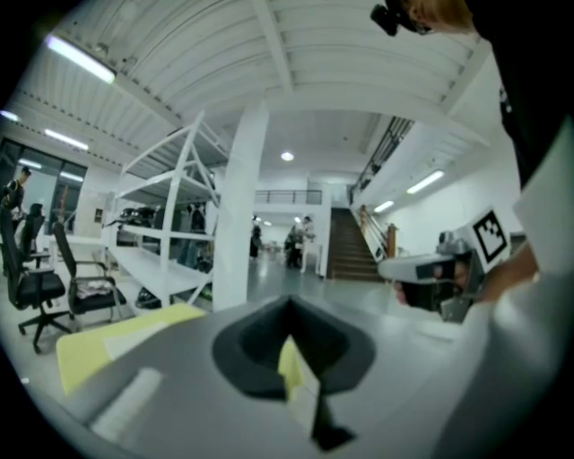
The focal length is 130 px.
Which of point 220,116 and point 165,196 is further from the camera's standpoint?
point 220,116

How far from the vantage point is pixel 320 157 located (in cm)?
662.7

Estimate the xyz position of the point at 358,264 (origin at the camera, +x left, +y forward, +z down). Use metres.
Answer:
(-1.714, 3.028, 0.835)

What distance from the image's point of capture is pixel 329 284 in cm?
241.8

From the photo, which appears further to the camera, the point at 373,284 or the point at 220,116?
the point at 373,284

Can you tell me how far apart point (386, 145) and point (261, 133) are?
12.725 feet

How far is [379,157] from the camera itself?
3.590m

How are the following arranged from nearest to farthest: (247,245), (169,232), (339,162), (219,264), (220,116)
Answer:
1. (169,232)
2. (219,264)
3. (247,245)
4. (220,116)
5. (339,162)

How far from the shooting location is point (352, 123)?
4.158 m

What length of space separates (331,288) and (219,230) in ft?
6.731

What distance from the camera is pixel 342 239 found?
3895 mm

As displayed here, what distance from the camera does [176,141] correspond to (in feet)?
2.926

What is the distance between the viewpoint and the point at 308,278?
2805 millimetres

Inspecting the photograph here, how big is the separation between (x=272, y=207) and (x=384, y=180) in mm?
5453

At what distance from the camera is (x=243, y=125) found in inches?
46.72

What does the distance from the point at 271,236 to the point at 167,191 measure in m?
6.241

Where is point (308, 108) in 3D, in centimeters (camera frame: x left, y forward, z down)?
(-25.0, 127.0, -146.4)
